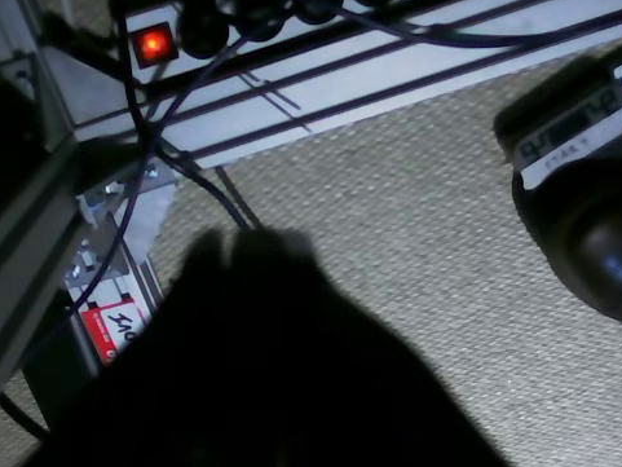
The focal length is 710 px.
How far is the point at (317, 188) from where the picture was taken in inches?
24.4 inches.

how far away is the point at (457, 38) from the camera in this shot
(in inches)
20.7 inches.

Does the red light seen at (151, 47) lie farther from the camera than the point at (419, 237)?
No.

